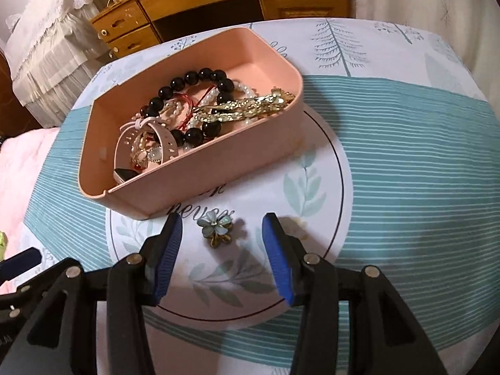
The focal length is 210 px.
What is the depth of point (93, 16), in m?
0.849
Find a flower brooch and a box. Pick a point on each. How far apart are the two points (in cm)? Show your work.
Flower brooch: pixel (216, 227), depth ~ 13.3 cm
Box: pixel (249, 61), depth ~ 20.5 cm
Offset across the image ~ 15.1 cm
Depth offset = 20.5 - 13.3 = 7.2 cm
Total distance = sqrt(offset across the image**2 + depth offset**2) = sqrt(15.1**2 + 7.2**2) = 16.7 cm
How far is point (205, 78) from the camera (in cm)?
19.7
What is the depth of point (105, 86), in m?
0.317
